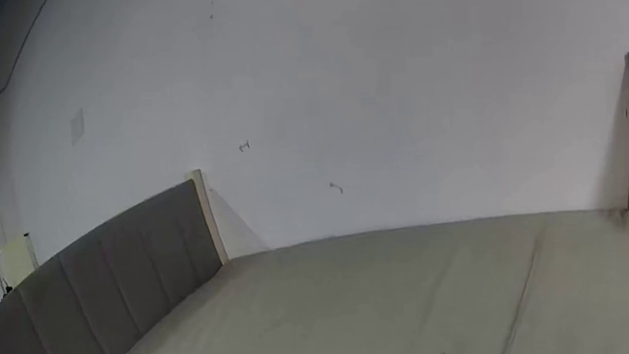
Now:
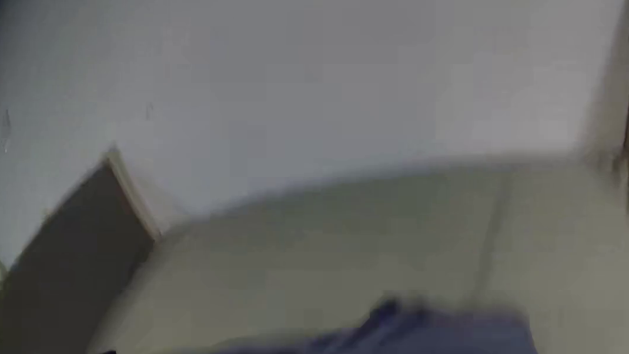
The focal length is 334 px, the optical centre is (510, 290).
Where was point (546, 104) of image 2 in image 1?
[568, 174]
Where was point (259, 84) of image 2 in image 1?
[348, 145]
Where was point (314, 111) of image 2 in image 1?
[391, 172]
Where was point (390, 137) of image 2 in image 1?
[450, 197]
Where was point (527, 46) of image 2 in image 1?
[553, 130]
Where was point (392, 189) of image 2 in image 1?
[458, 229]
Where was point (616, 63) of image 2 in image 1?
[616, 141]
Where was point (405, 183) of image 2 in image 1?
[467, 226]
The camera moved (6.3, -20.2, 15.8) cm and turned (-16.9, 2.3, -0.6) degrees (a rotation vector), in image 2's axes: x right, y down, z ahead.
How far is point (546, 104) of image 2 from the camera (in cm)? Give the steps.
Match in image 1: (568, 174)
Lens distortion: too large to triangulate
Depth ≈ 66.7 cm
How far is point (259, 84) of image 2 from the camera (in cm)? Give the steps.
Match in image 1: (348, 145)
Lens distortion: too large to triangulate
Depth ≈ 52.5 cm
